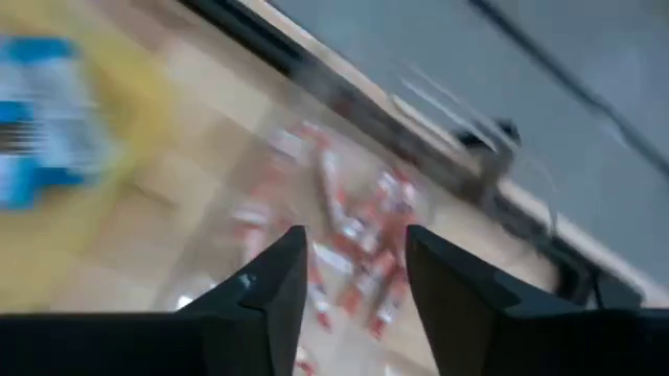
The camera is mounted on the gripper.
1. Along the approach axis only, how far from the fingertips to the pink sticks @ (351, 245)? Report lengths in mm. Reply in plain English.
Roughly 133mm.
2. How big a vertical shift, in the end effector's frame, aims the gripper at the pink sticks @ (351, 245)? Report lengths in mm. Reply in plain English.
80mm down in the wrist view.
